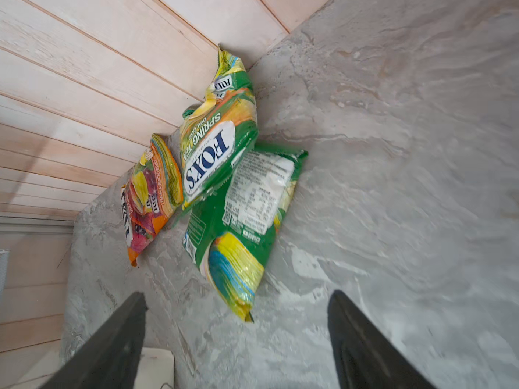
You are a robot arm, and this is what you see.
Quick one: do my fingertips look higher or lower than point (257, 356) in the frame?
In the frame, the fingertips appear higher than point (257, 356).

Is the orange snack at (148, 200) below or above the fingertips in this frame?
The orange snack at (148, 200) appears above the fingertips in the frame.

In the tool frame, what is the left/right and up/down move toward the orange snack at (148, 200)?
Go 4.8 in left and 4.5 in down.

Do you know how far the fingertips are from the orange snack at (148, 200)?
Around 11.2 in to the orange snack at (148, 200).

